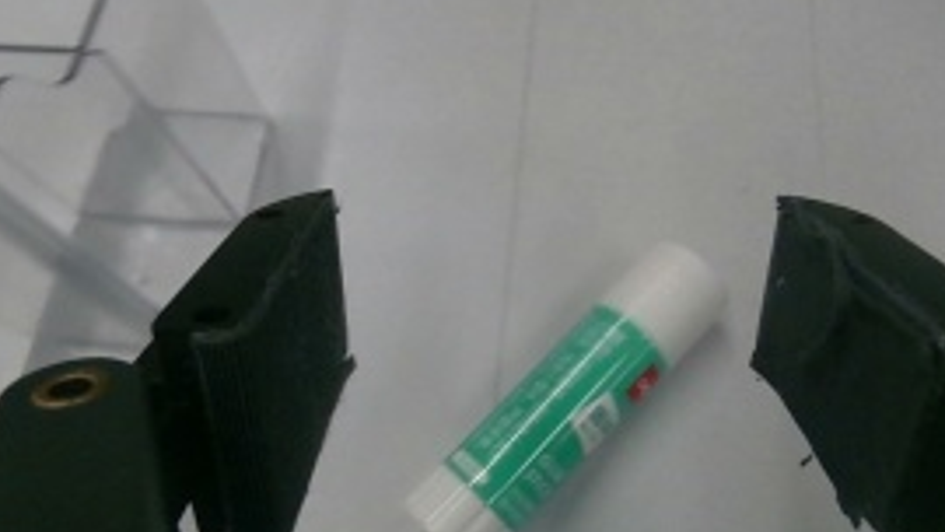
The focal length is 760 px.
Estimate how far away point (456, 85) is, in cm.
25.0
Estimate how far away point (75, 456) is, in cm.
6.7
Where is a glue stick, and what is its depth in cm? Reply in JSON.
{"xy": [589, 383], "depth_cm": 18.3}
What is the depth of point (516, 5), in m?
0.260
